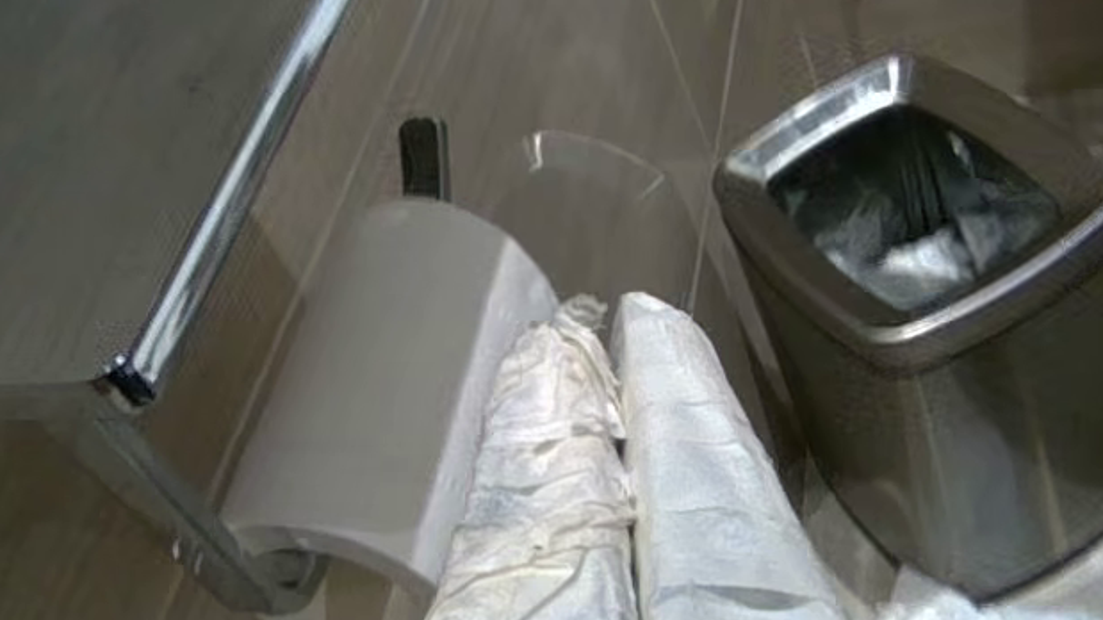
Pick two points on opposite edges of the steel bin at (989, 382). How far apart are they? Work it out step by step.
Physical span ≈ 37.4 cm
Opposite edges: (870, 60), (1058, 568)
Span in pixels = √((1058 − 870)² + (568 − 60)²) = 542 px
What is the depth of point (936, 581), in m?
0.84
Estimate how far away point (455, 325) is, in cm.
28.7
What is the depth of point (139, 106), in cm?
20.5
